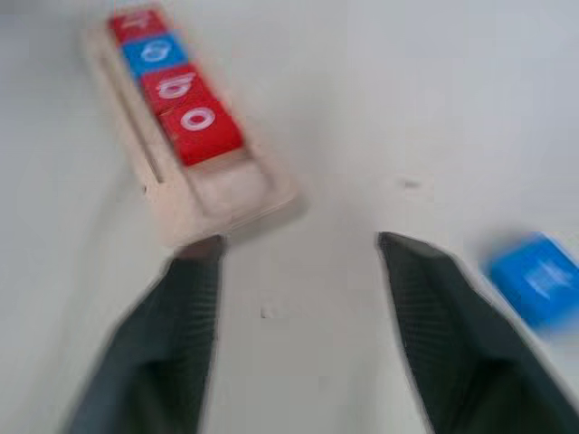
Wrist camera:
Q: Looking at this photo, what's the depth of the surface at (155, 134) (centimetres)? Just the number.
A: 16.0
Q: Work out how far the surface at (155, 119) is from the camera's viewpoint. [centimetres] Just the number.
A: 16.4
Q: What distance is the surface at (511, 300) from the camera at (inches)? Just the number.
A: 5.0
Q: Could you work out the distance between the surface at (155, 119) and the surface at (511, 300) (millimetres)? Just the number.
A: 165
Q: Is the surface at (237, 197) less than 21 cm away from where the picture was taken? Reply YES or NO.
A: YES.
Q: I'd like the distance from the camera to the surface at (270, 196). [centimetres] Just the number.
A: 15.1
